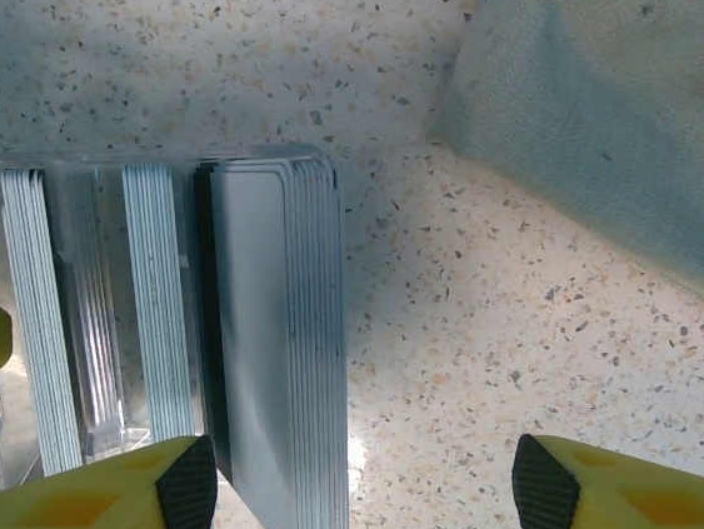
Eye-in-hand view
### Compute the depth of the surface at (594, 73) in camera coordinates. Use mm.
Approximately 124 millimeters.

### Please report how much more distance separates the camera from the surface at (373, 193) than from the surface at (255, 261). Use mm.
Approximately 63 millimeters.

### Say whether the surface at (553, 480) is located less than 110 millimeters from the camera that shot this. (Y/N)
Y.

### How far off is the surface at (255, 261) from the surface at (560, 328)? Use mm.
Approximately 116 millimeters.

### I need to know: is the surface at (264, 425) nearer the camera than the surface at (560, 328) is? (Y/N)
Y.

